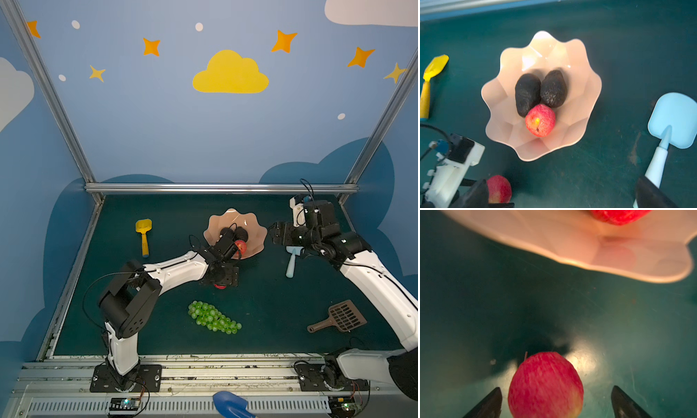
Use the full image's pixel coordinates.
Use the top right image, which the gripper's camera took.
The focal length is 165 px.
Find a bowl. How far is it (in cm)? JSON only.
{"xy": [591, 79], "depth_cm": 32.2}
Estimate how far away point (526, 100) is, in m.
0.34
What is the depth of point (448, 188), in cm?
22.4
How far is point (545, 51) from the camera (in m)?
0.38
